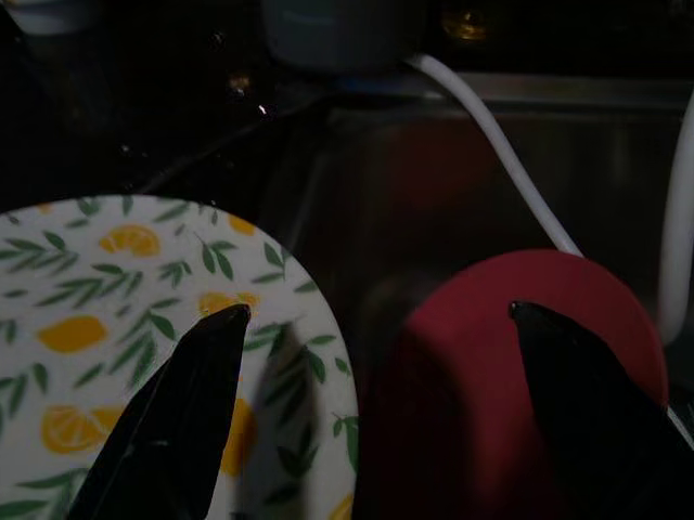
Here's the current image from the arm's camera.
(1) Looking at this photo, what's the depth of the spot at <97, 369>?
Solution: 0.133 meters.
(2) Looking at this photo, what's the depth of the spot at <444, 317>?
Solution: 0.336 meters.
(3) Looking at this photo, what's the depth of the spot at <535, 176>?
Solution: 0.310 meters.
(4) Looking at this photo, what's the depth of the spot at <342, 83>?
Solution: 0.297 meters.
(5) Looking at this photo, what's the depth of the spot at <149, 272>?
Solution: 0.160 meters.
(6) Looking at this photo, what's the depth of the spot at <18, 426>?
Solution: 0.120 meters.
